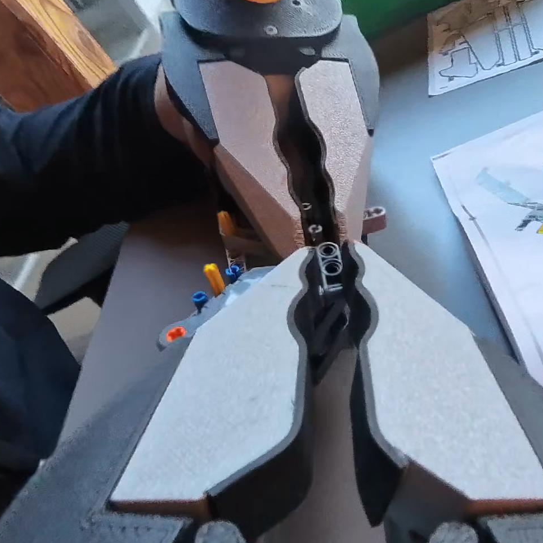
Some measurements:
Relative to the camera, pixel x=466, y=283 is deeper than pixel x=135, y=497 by twelve centimetres.
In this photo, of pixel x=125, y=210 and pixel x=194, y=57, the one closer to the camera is pixel x=194, y=57.
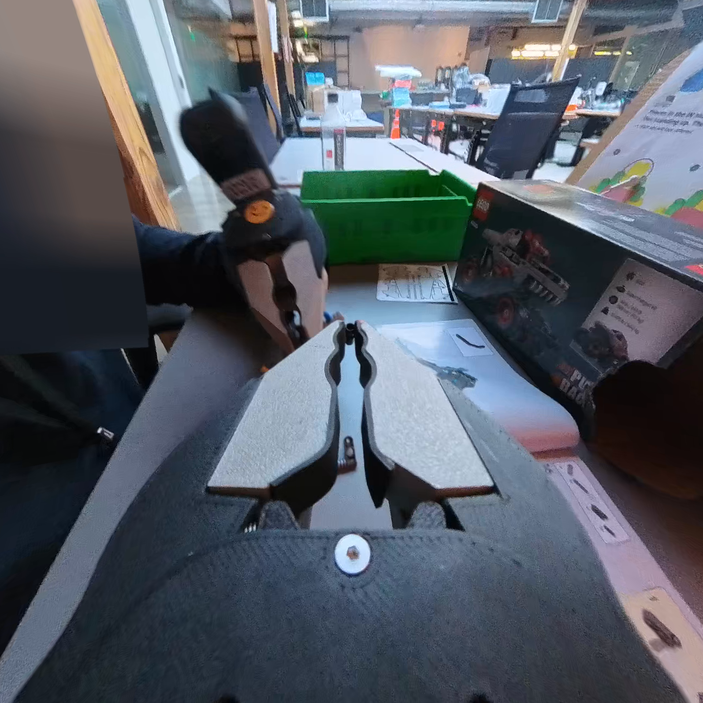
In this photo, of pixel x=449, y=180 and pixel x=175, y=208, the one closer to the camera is pixel x=449, y=180.
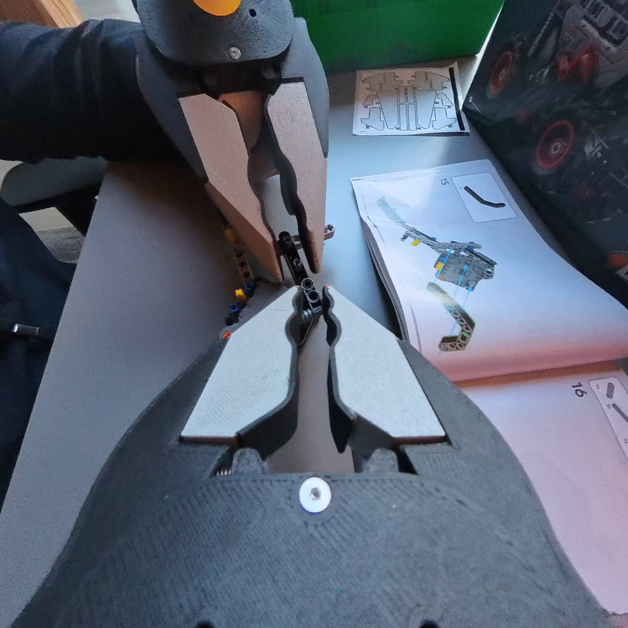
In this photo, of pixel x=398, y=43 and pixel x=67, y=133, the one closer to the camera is pixel x=67, y=133.
